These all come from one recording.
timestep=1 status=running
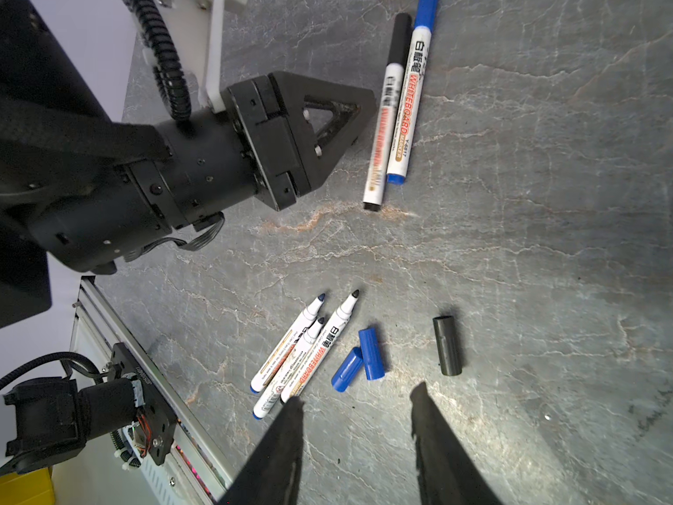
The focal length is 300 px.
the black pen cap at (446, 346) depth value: 18.9 cm
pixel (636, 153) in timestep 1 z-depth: 14.1 cm
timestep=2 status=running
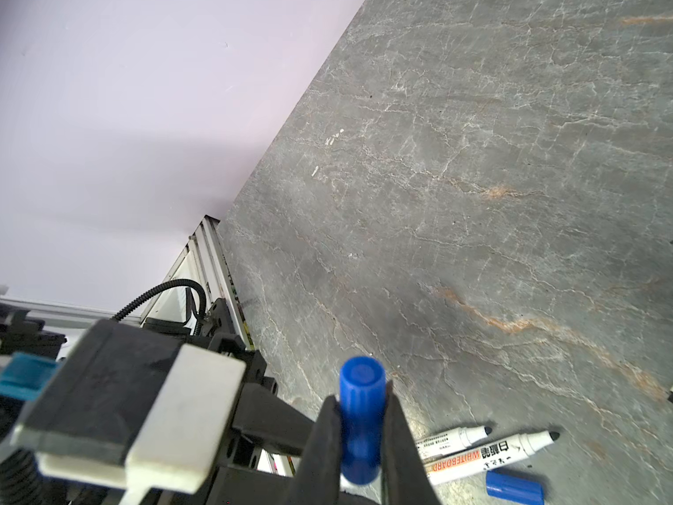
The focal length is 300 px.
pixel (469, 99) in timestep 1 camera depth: 19.2 cm
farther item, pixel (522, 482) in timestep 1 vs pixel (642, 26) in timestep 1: pixel (522, 482) in timestep 1
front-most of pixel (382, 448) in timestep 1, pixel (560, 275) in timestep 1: pixel (560, 275) in timestep 1
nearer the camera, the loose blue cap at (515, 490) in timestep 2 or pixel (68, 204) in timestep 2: the loose blue cap at (515, 490) in timestep 2
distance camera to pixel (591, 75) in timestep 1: 15.3 cm
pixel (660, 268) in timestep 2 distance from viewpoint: 18.1 cm
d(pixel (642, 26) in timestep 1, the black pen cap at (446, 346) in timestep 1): 19.5 cm
